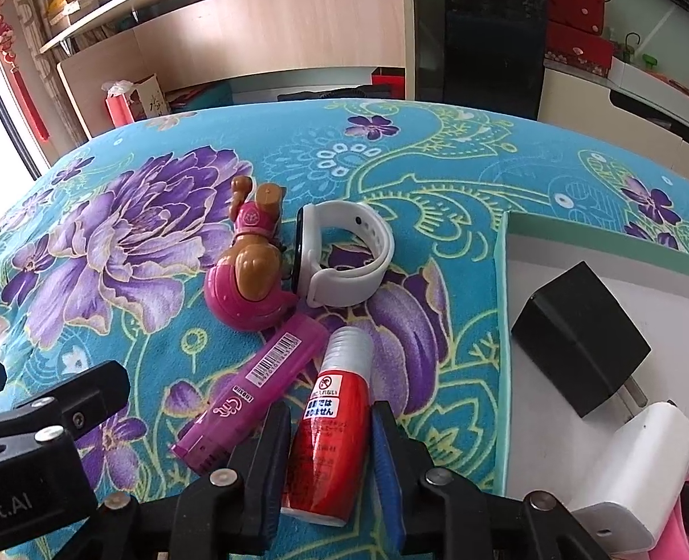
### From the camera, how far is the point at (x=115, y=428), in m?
Depth: 0.119 meters.

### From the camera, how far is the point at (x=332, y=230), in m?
Depth: 0.196 meters.

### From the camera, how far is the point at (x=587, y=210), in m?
Depth: 0.196 meters.

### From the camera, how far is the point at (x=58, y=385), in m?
Depth: 0.080 meters.

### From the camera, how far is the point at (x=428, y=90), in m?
Depth: 1.227 meters.

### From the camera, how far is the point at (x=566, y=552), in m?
Depth: 0.045 meters.

